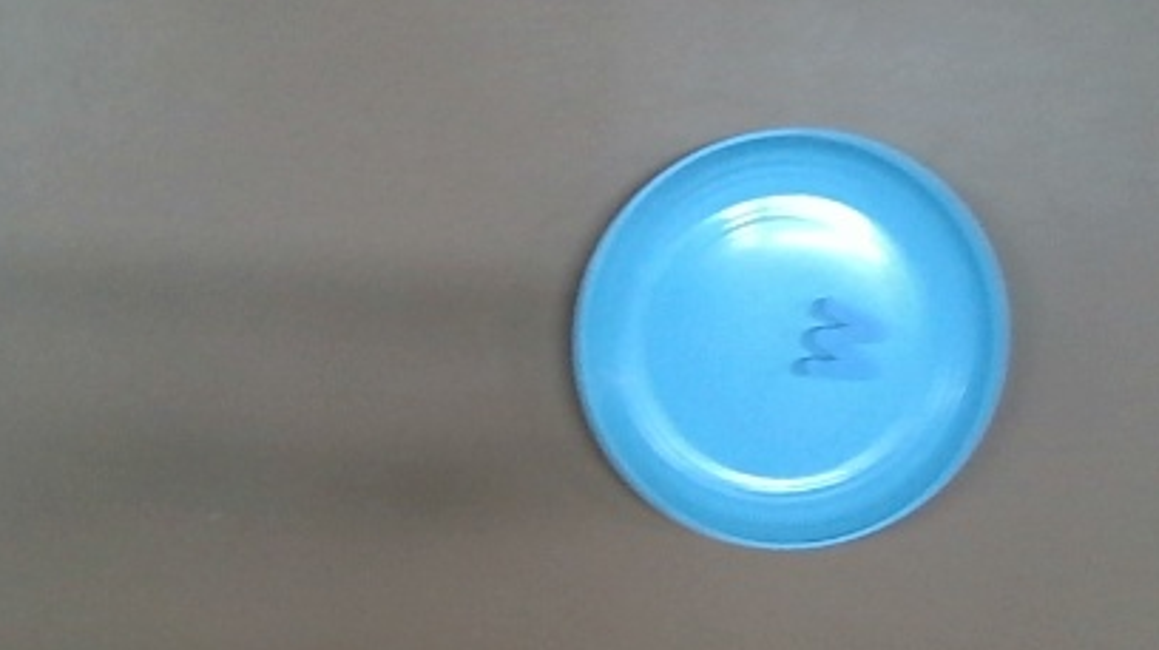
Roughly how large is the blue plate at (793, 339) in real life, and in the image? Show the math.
Physical size ≈ 19.9 cm
Edges: (575, 339), (1007, 339)
Size in the image = 1007 − 575 = 432 px
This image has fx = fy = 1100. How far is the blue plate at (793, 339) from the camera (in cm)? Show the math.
Depth = focal length × physical size / size in the image = 1100 × 19.9 / 432 = 50.7 cm
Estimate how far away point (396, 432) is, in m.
0.55
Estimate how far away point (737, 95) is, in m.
0.52
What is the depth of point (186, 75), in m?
0.53
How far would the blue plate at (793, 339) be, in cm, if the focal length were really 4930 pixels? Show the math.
Depth = focal length × physical size / size in the image = 4930 × 19.9 / 432 = 227.1 cm
